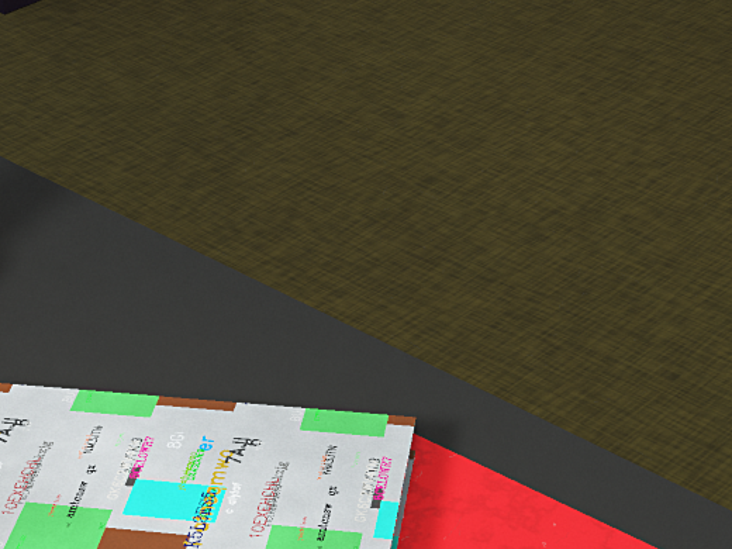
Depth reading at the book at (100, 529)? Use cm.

61.9

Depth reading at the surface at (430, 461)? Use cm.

68.0

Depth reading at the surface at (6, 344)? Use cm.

75.2

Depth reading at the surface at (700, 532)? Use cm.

64.5

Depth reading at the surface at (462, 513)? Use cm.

65.3

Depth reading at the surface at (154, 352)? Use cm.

74.6

